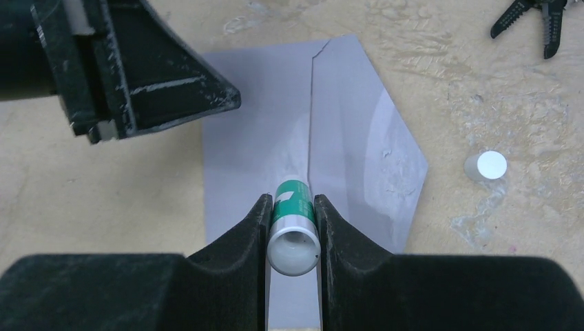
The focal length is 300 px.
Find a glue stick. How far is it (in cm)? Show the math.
Pixel: (293, 243)
Edge pixels: (271, 226), (315, 226)
Size in the image = 315 - 271 = 44 px
Real size ~ 1.7 cm
Depth = focal length * real size / size in the image = 300 * 1.7 / 44 = 11.6 cm
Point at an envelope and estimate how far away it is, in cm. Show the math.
Pixel: (315, 127)
Edge pixels: (203, 144), (416, 144)
Size in the image = 416 - 203 = 213 px
Real size ~ 16.2 cm
Depth = focal length * real size / size in the image = 300 * 16.2 / 213 = 22.8 cm
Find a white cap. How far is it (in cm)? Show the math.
Pixel: (485, 165)
Edge pixels: (484, 153), (487, 179)
Size in the image = sqrt((487 - 484)**2 + (179 - 153)**2) = 26 px
Real size ~ 1.8 cm
Depth = focal length * real size / size in the image = 300 * 1.8 / 26 = 20.8 cm
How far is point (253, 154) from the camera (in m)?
0.235
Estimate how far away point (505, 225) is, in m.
0.218
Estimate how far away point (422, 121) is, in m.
0.230
